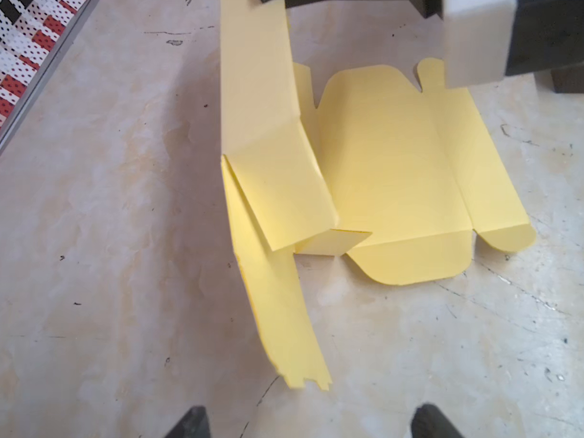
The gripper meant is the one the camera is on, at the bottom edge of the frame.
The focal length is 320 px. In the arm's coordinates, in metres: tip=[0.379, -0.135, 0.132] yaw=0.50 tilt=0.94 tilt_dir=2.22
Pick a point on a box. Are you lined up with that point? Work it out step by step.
Box: at (264, 104)
Where the gripper would land if lowered straight down: (349, 417)
Gap right in the image ≈ -0.017 m
Gap up in the image ≈ 0.114 m
Image right, in the arm's axes = (cos(yaw), sin(yaw)) = (cos(0.50), sin(0.50)) = (0.878, 0.479)
Image up, in the arm's axes = (-sin(yaw), cos(yaw)) = (-0.479, 0.878)
Move = gap right × image right + gap up × image up = -0.017 × (0.878, 0.479) + 0.114 × (-0.479, 0.878) = (-0.070, 0.092) m
New position = tip + move = (0.379, -0.135) + (-0.070, 0.092) = (0.309, -0.043) m
Distance to move = √((-0.070)² + 0.092²) = 0.116 m
Lined up (within 0.02 m)? 0.116 ≥ 0.02, so no
